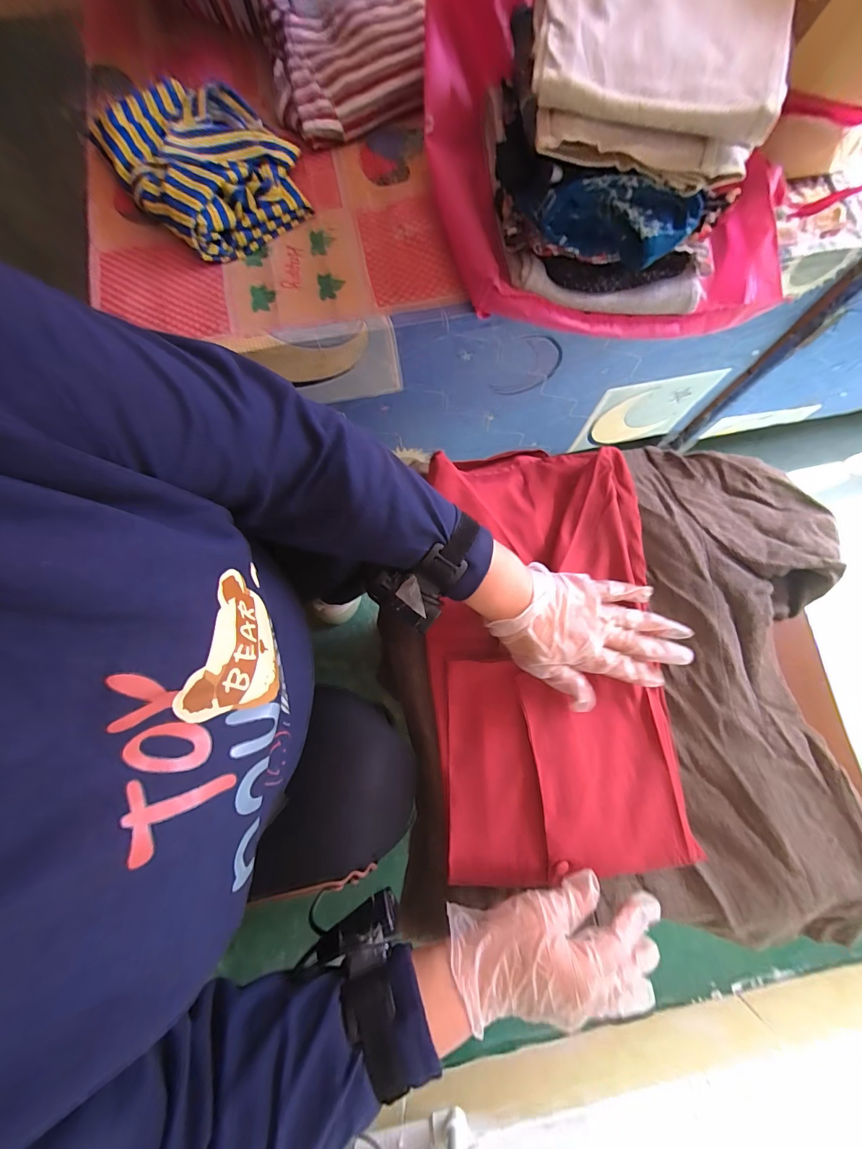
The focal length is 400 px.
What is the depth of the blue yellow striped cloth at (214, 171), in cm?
50.3
